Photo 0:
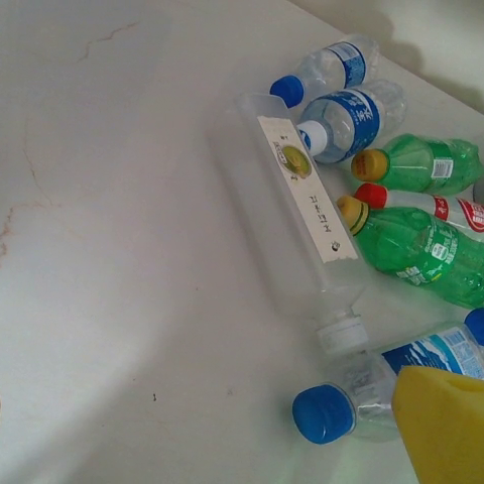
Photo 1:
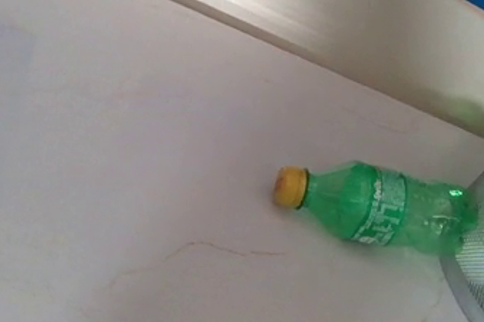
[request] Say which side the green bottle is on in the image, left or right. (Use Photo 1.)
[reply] right
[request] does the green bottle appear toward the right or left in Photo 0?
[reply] right
